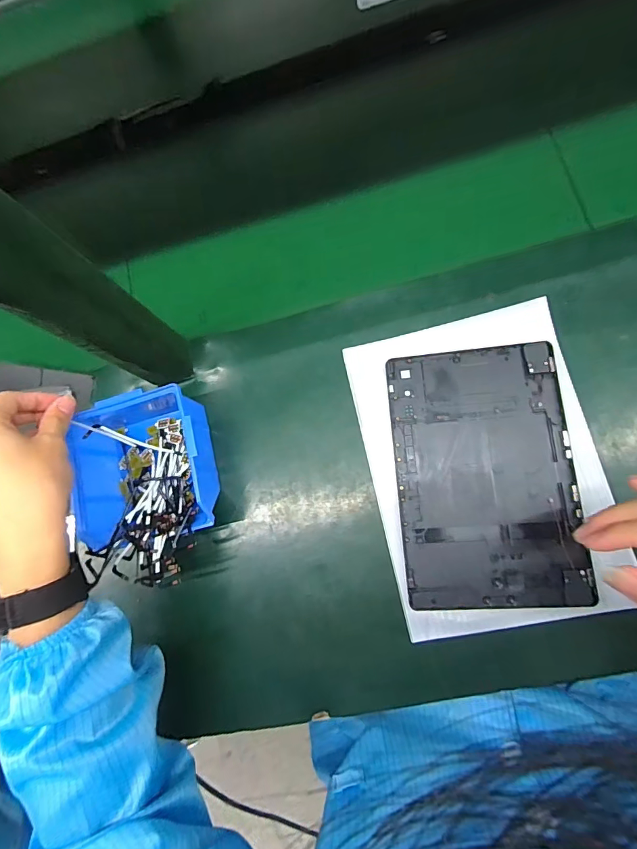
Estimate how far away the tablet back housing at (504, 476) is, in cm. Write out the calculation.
Edge pixels: (476, 349), (504, 609)
Actual size ≈ 24.1 cm
Size in pixels = √((504 - 476)² + (609 - 349)²) = 262 px
Focal length ≈ 410 px
Depth = focal length · actual size / size in pixels = 410 · 24.1 / 262 = 37.7 cm
